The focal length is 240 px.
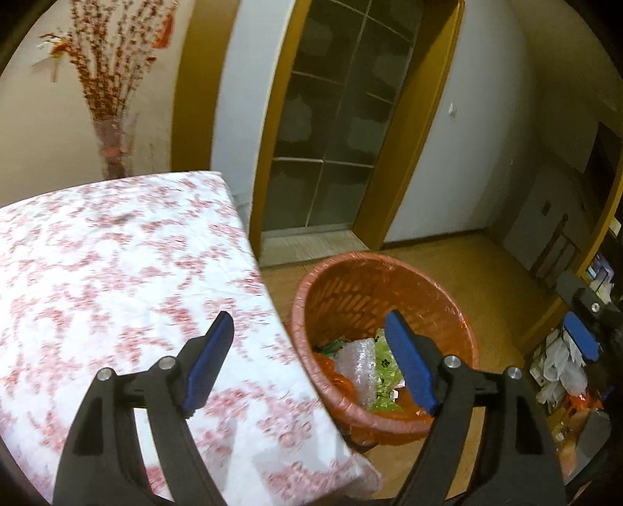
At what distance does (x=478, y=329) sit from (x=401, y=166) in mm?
1281

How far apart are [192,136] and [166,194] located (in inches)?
18.93

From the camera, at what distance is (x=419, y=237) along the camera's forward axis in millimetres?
2018

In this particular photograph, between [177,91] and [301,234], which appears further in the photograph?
[301,234]

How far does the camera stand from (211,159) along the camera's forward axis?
2.660 ft

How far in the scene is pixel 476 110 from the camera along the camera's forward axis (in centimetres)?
128.8

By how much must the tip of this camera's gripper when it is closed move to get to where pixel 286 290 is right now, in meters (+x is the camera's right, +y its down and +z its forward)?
(-0.129, 0.156, 1.161)

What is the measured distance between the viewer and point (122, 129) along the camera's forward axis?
370 mm

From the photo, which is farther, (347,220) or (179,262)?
(347,220)

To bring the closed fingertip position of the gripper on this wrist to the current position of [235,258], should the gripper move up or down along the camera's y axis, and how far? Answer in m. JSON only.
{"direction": "up", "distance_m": 0.031}

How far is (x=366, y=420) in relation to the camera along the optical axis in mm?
176

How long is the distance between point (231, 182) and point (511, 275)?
3.244 metres

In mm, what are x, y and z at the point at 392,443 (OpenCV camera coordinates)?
(87, 199, 184)

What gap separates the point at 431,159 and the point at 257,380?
170.4cm

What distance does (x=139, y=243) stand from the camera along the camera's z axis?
0.866ft

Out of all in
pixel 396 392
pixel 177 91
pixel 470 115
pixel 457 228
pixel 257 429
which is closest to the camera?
pixel 257 429

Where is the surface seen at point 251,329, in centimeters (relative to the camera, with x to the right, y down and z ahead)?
(-5.7, 7.2, 22.0)

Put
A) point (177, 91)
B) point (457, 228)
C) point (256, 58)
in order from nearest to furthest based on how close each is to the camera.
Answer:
point (177, 91) < point (256, 58) < point (457, 228)

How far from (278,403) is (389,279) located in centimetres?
28.1

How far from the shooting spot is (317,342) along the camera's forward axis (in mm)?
417

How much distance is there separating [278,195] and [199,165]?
657 mm

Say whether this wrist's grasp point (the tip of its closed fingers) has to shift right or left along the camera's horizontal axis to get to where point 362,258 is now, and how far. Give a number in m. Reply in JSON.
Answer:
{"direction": "right", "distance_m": 0.082}

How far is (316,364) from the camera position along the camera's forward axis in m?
0.213

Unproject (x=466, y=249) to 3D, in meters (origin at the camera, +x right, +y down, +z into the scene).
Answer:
(1.822, -0.066, 2.363)

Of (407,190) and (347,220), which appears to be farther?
(347,220)

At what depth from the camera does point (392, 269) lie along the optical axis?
0.375 metres

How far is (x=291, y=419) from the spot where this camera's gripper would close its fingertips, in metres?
0.103
